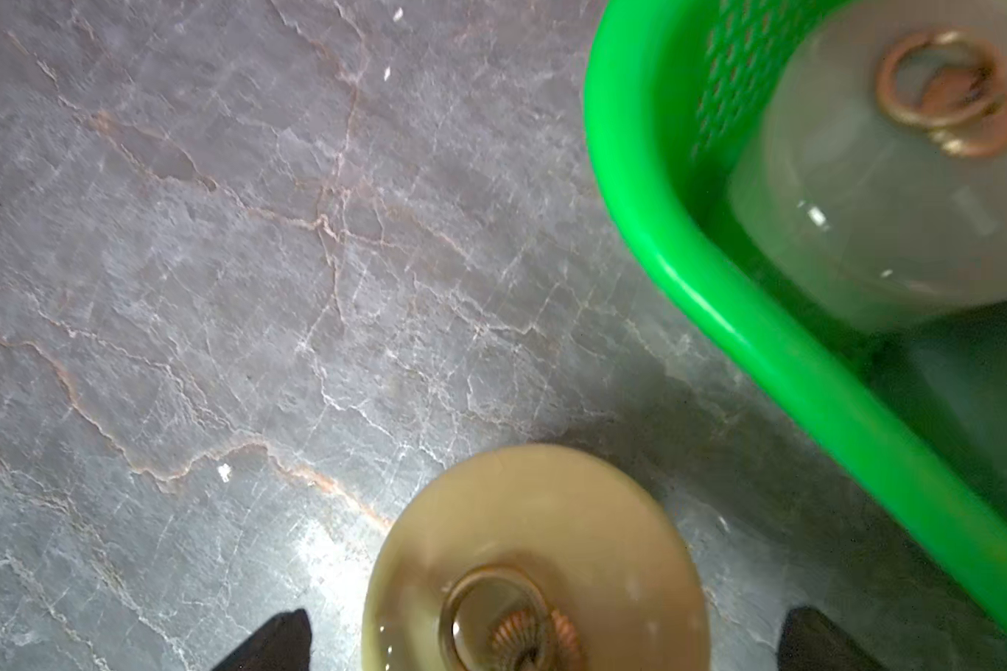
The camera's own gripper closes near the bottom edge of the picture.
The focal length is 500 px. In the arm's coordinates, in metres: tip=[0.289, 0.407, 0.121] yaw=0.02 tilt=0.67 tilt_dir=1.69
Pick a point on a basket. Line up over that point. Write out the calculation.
Basket: at (675, 84)
Going straight down, the gripper lands at: (540, 639)
Error right in the image ≈ 0.036 m
Error up in the image ≈ 0.130 m
Image right, in the arm's axes = (cos(yaw), sin(yaw)) = (cos(0.02), sin(0.02)) = (1.000, 0.020)
Image up, in the arm's axes = (-sin(yaw), cos(yaw)) = (-0.020, 1.000)
Move = error right × image right + error up × image up = 0.036 × (1.000, 0.020) + 0.130 × (-0.020, 1.000) = (0.033, 0.131) m
New position = tip + move = (0.289, 0.407) + (0.033, 0.131) = (0.322, 0.538) m
Length of the move = √(0.033² + 0.131²) = 0.135 m
Lined up before moving (within 0.02 m)? 0.135 ≥ 0.02, so no
